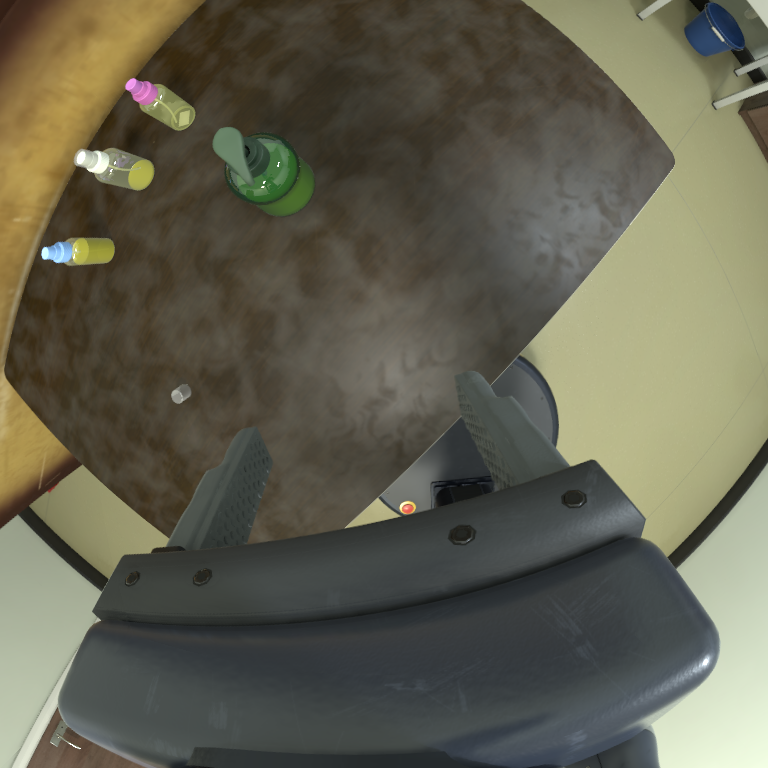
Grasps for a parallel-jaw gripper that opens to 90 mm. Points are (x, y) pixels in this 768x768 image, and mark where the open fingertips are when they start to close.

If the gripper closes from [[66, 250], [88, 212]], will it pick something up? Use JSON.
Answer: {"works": false, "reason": "finger_hits_object"}

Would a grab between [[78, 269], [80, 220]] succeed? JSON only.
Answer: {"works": false, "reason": "misses"}

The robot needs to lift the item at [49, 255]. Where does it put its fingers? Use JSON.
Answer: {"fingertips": [[64, 271], [67, 232]]}

